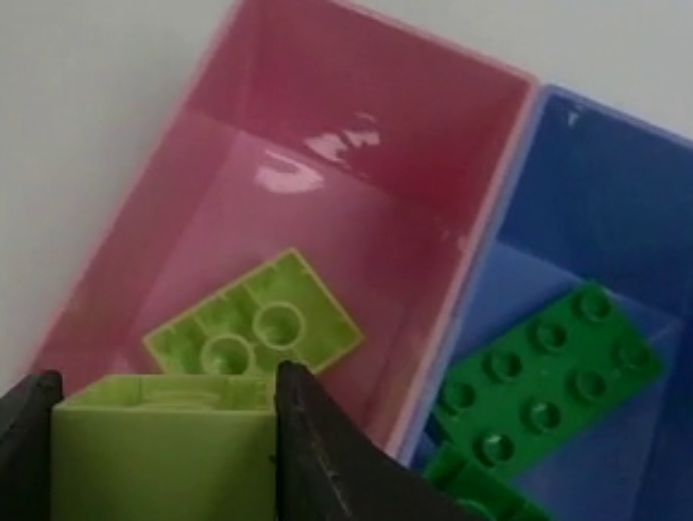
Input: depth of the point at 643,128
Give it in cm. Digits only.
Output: 22.9
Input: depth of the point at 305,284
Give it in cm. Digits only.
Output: 24.8
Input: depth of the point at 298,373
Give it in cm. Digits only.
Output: 13.7
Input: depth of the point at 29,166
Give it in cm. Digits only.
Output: 27.5
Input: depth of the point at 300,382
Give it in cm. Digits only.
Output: 13.3
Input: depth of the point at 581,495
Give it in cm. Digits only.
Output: 26.0
